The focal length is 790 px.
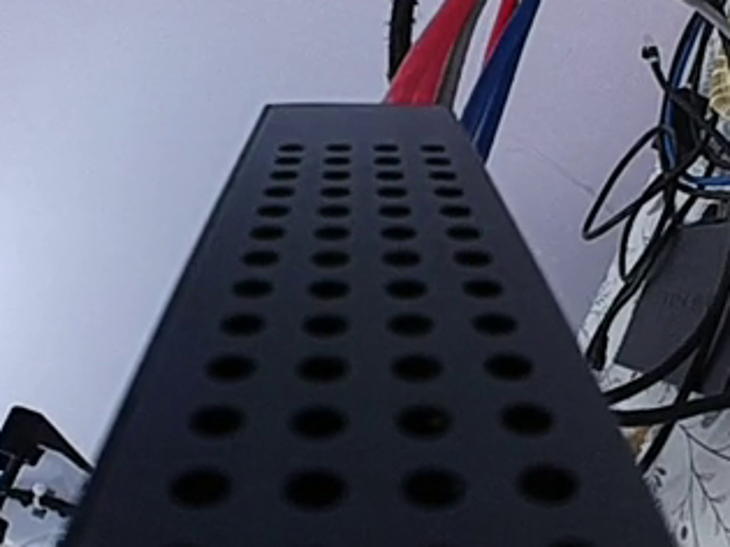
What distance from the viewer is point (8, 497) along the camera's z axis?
384 mm

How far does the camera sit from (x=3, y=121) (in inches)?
28.83

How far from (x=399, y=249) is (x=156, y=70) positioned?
27.63 inches

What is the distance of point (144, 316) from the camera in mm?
771

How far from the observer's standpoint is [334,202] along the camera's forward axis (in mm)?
84

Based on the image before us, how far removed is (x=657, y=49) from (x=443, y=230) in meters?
0.632

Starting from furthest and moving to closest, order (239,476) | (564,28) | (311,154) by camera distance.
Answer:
(564,28), (311,154), (239,476)

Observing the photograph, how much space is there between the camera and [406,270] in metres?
0.071

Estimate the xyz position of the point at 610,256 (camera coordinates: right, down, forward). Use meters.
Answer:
(0.234, -0.017, 0.731)

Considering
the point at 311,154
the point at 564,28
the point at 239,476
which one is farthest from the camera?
the point at 564,28

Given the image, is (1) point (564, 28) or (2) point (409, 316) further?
(1) point (564, 28)

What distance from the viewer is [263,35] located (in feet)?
2.332

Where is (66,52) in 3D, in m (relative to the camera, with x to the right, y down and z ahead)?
(-0.292, -0.217, 0.716)

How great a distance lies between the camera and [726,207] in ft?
1.464

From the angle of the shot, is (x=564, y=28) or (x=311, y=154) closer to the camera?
(x=311, y=154)

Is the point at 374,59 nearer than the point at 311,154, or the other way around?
the point at 311,154

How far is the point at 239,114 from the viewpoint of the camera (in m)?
0.727

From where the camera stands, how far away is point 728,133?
514 millimetres

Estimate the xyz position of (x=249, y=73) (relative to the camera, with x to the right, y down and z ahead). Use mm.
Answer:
(-108, -188, 718)

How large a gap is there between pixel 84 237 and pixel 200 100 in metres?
0.181

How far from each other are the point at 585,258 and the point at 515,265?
0.691 m

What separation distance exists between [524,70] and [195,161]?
1.053ft

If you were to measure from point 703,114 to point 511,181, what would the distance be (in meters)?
0.215
